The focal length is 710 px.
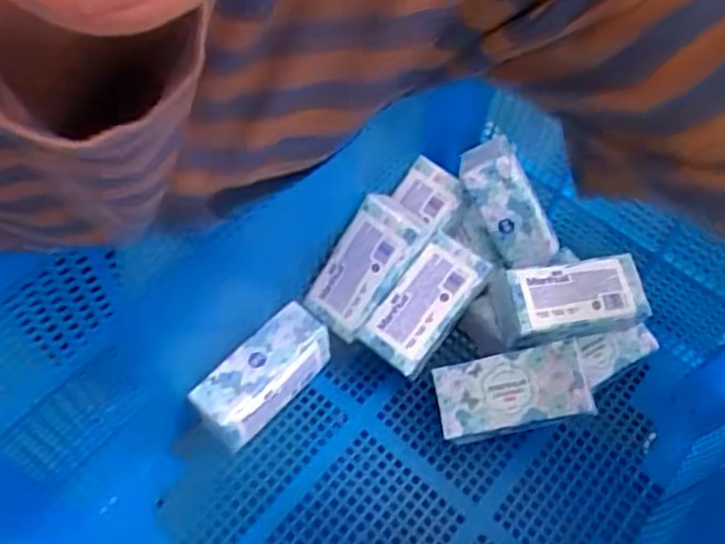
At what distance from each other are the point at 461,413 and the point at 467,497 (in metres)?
0.11

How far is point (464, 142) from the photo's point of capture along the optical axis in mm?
903

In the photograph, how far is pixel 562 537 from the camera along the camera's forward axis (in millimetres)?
846

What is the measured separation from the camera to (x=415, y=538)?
826 millimetres

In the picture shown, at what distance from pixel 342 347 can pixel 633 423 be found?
0.39m

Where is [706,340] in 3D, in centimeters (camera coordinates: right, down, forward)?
(43.8, 8.8, 89.8)

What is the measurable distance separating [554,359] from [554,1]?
639 millimetres

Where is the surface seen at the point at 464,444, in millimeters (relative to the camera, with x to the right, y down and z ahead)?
(127, 214, 879)

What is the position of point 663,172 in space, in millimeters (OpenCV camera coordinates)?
(99, -33, 232)

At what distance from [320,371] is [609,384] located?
14.94 inches

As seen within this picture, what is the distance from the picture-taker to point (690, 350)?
922mm

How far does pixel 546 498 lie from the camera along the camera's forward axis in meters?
0.86

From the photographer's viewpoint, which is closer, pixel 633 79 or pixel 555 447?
pixel 633 79

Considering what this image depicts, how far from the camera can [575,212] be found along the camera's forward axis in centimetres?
90.4

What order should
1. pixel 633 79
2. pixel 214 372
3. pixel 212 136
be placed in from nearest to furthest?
pixel 633 79
pixel 212 136
pixel 214 372

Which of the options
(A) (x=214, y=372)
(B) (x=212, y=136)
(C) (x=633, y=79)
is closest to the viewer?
(C) (x=633, y=79)

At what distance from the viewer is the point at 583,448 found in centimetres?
89.5

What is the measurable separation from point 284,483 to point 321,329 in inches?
7.44

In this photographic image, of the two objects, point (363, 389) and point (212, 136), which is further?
point (363, 389)

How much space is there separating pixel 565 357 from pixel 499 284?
4.72 inches

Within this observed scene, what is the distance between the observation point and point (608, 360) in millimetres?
884

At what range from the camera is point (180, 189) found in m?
0.31

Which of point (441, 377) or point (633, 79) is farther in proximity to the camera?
point (441, 377)
